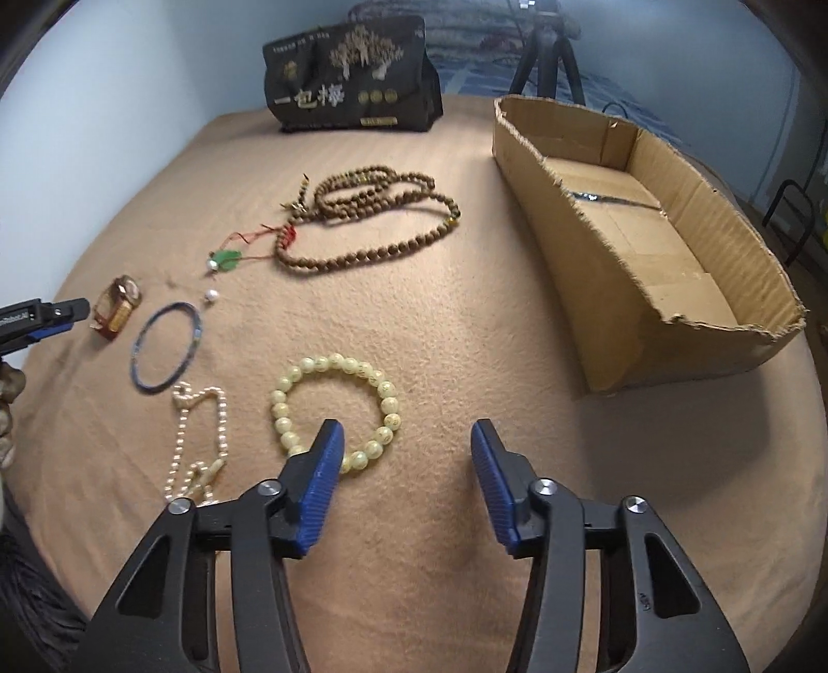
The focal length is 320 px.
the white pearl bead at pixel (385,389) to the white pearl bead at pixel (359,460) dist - 3.4 centimetres
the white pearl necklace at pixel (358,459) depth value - 12.6 centimetres
